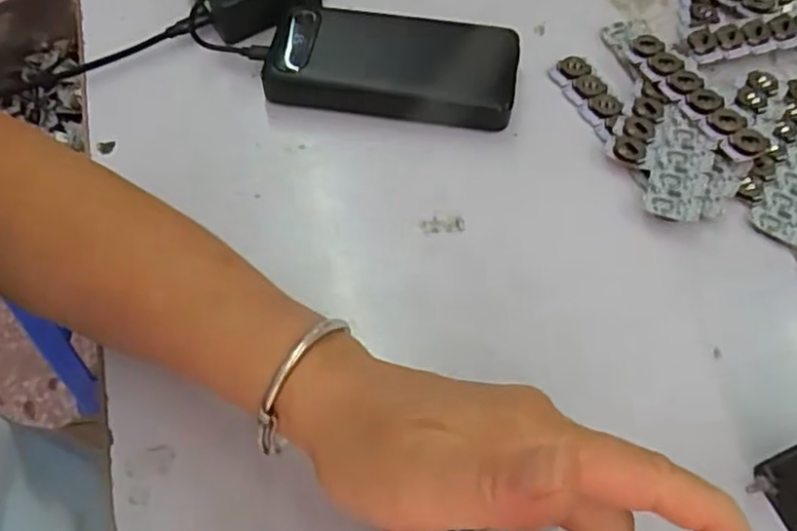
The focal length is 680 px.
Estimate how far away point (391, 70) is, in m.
0.423
